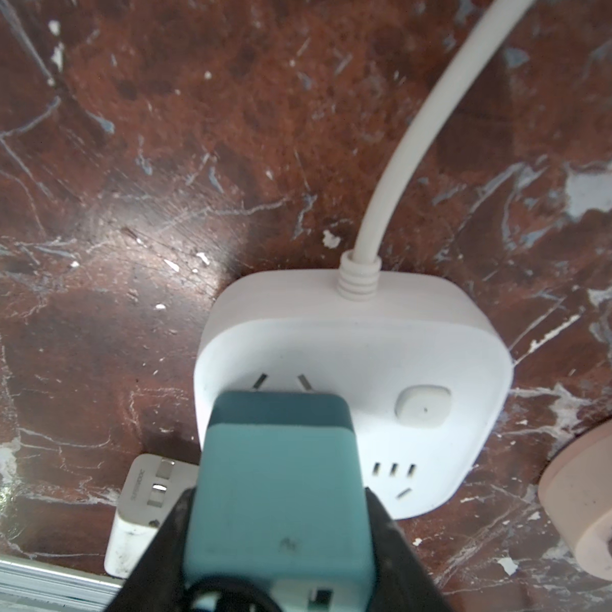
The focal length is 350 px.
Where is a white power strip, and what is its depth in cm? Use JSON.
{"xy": [410, 353], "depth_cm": 9.6}
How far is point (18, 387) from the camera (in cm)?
15.1
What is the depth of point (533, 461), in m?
0.17
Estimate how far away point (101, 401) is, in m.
0.15
